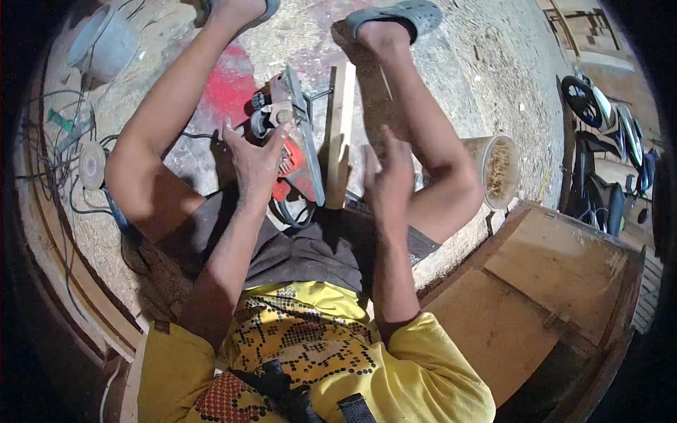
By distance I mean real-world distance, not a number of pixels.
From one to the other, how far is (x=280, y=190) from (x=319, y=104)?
0.22 m

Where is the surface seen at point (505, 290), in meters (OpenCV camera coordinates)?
(0.522, 0.257, 0.490)

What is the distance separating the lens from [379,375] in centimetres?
18.5

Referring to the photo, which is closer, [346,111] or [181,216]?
[181,216]

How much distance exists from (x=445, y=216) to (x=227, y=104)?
52.4 cm

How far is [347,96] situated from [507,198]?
52.7 cm

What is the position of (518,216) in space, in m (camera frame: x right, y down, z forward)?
(0.770, 0.038, 0.688)

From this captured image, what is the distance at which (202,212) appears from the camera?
0.33m

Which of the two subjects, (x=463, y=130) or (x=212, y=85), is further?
(x=463, y=130)

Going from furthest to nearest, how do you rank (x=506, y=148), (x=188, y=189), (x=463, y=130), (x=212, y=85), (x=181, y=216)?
(x=463, y=130), (x=506, y=148), (x=212, y=85), (x=188, y=189), (x=181, y=216)

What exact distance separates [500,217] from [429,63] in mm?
651

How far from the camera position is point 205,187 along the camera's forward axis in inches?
17.00

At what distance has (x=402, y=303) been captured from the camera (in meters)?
0.35

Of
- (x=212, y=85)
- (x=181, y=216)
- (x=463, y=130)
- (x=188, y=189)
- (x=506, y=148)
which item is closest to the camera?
(x=181, y=216)

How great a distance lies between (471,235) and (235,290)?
782 millimetres

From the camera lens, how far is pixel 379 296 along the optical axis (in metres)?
0.37

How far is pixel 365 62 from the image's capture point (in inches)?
17.95

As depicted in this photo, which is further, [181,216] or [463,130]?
[463,130]

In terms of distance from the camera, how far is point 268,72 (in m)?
0.40

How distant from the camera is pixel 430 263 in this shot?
0.68 metres

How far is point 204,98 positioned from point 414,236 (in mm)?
547

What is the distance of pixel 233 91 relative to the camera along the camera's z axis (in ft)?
1.29

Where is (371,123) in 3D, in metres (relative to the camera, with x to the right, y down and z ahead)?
(0.082, -0.213, 0.511)
